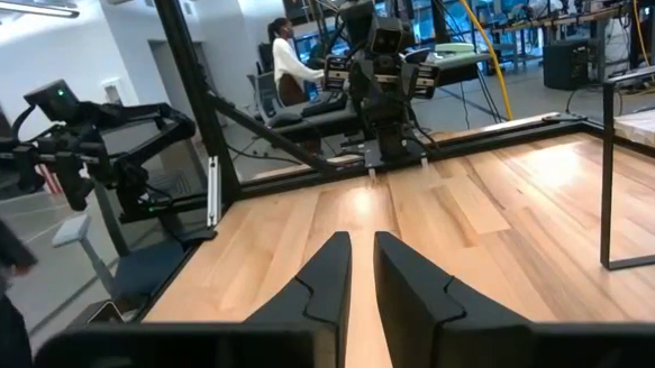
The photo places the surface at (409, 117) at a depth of 77 centimetres.
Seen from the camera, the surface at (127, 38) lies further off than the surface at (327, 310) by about 488 centimetres.
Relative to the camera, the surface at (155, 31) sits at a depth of 522 centimetres.
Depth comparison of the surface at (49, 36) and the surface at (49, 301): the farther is the surface at (49, 36).
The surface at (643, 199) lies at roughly 44 centimetres from the camera.
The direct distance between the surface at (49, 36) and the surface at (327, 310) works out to 592 centimetres.
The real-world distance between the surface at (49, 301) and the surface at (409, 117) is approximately 295 centimetres.
